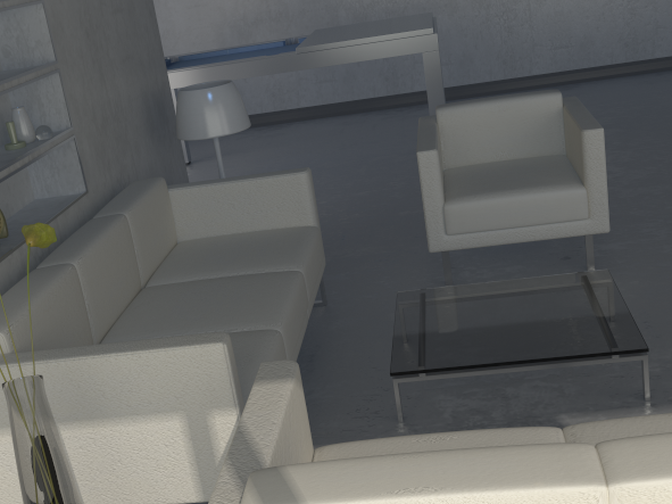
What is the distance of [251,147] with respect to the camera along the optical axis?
808cm

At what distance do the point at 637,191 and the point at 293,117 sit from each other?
422 centimetres

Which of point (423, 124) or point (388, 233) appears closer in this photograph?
point (423, 124)

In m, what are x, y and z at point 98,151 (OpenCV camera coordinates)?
(-0.97, -0.41, 4.10)

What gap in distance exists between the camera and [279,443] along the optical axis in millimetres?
1948

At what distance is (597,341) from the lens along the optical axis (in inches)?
122

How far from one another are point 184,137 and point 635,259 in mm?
2043

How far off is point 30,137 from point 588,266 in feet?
7.55

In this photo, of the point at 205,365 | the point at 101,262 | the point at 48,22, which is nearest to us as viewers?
the point at 205,365

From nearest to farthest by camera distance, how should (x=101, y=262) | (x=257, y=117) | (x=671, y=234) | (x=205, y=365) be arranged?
(x=205, y=365) < (x=101, y=262) < (x=671, y=234) < (x=257, y=117)

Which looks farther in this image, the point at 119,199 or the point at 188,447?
the point at 119,199

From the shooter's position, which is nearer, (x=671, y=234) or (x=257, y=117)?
(x=671, y=234)

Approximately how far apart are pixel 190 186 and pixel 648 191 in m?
2.43

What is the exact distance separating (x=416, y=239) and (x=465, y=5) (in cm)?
406

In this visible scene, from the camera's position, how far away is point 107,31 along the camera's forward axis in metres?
4.39

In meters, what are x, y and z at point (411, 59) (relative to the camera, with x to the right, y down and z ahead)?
(0.64, -1.64, 8.68)

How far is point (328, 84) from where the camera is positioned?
881 cm

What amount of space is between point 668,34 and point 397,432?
20.8ft

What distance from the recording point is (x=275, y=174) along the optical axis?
164 inches

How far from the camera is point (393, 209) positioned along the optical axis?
5634mm

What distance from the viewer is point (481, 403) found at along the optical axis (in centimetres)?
323

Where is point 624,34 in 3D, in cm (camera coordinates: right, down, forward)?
(238, -179, 847)

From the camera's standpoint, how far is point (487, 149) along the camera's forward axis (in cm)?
472
